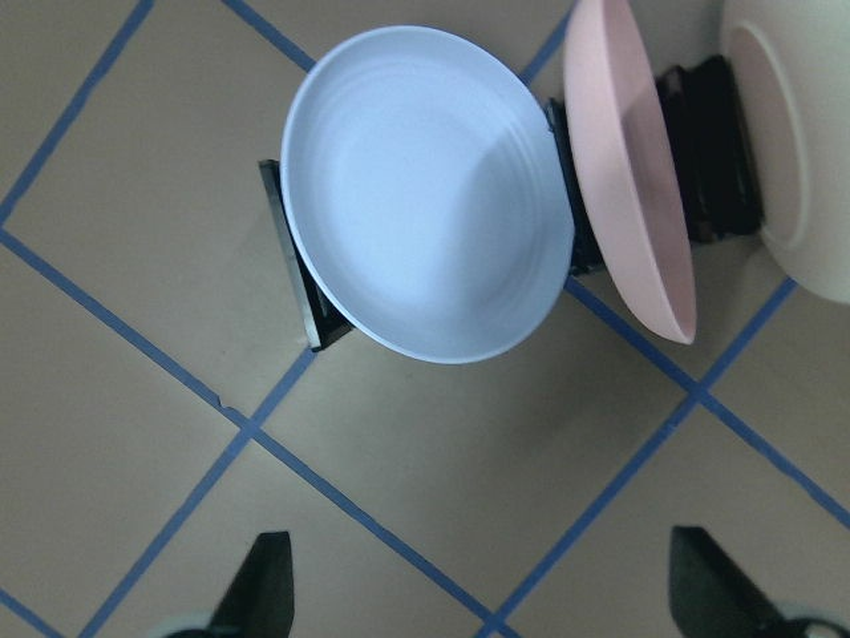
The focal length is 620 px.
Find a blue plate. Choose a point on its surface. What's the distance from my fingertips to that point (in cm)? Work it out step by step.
Where the fingertips would meet: pixel (476, 542), depth ≈ 16.0 cm
Blue plate: pixel (425, 201), depth ≈ 39.5 cm
Ahead = object depth − fingertip depth = 39.5 − 16.0 = 23.5 cm
Right of the fingertips ≈ -1.4 cm
Down from the fingertips ≈ -13.5 cm
Distance = √(ahead² + right² + down²) = √(23.5² + (-1.4)² + (-13.5)²) = 27.1 cm
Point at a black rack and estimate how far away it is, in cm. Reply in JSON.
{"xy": [295, 279], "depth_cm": 37.7}
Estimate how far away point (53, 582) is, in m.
0.49
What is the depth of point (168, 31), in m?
0.43
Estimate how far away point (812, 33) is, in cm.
28.2
